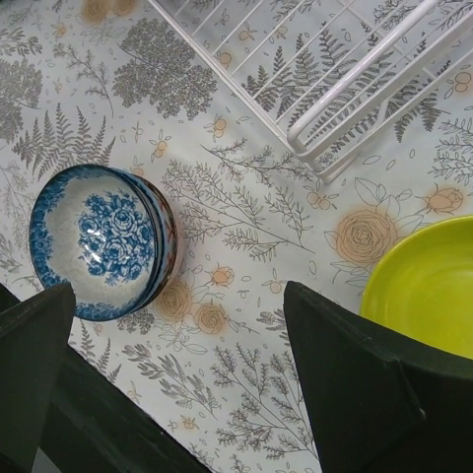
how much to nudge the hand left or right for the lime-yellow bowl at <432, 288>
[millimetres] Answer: Roughly 155 millimetres right.
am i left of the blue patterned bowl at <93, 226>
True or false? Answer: False.
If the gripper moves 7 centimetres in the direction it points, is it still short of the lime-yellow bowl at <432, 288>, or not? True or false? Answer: False.
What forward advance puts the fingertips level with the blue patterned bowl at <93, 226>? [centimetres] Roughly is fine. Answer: 15 centimetres along the approach axis.
